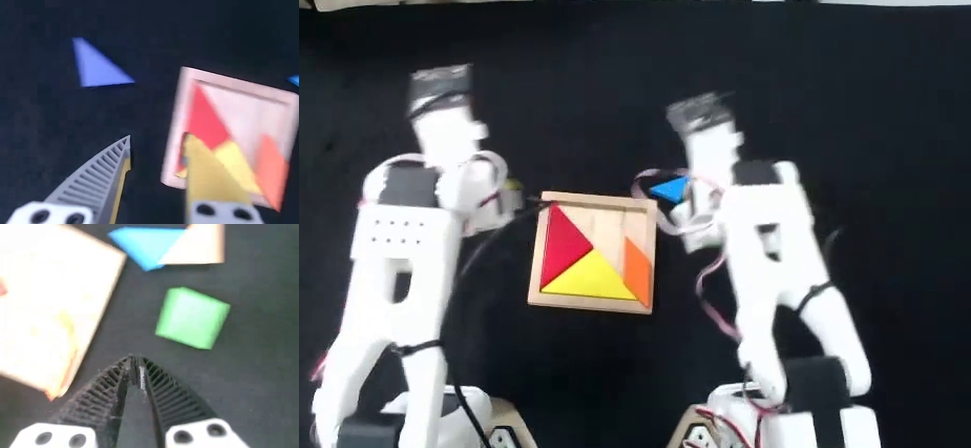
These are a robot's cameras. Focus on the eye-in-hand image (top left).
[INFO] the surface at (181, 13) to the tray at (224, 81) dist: 8.0 centimetres
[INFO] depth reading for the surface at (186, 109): 21.6 centimetres
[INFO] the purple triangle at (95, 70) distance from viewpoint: 20.7 centimetres
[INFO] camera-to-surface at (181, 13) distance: 21.0 centimetres
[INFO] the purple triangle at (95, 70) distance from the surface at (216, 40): 12.3 centimetres
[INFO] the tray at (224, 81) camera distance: 21.6 centimetres
